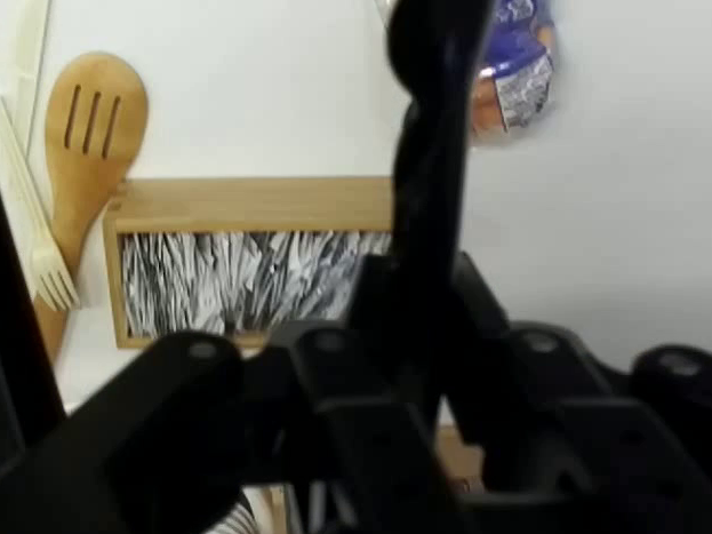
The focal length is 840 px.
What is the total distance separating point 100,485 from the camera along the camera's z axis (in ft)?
0.305

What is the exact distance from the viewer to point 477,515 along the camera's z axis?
9.6cm

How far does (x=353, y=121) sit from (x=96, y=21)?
0.161 m

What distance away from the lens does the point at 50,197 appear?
19.82 inches

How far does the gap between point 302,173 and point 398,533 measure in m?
0.442

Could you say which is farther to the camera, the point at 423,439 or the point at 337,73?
the point at 337,73

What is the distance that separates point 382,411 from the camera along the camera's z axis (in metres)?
0.104

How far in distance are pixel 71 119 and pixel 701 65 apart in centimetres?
36.6

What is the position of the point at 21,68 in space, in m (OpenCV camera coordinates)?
(-0.195, -0.116, 0.466)

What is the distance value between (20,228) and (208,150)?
0.134 meters

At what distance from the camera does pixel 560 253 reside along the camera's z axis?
55.7 cm

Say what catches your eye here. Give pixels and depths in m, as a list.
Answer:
- pale fork (52, 270): 0.517 m
- slotted wooden spatula (86, 178): 0.494 m
- pale knife (34, 46): 0.461 m
- small colourful packet (520, 63): 0.453 m

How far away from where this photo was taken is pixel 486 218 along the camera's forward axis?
540 millimetres

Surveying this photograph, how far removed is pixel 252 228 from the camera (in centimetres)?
46.5

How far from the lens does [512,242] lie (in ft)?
1.806

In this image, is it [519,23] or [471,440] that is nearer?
[471,440]

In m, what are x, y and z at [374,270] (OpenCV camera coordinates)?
(0.003, 0.001, 0.158)

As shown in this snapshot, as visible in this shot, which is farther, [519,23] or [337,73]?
[337,73]
